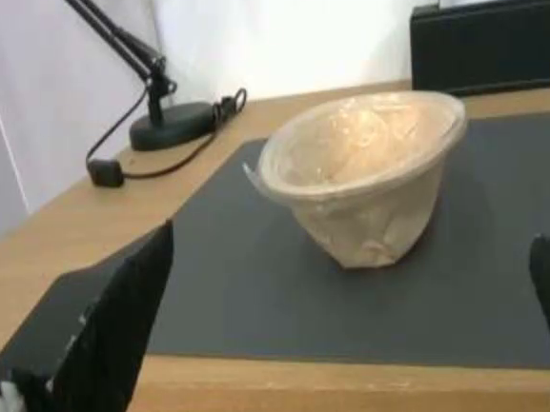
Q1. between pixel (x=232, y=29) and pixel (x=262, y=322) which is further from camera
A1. pixel (x=232, y=29)

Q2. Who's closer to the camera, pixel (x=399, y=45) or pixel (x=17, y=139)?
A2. pixel (x=399, y=45)

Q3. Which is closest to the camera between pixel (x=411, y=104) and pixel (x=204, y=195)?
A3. pixel (x=411, y=104)

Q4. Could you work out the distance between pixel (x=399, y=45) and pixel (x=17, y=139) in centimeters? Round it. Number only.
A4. 85

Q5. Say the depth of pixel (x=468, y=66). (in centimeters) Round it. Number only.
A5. 65

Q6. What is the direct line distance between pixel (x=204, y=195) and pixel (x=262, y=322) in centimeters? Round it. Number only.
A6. 24

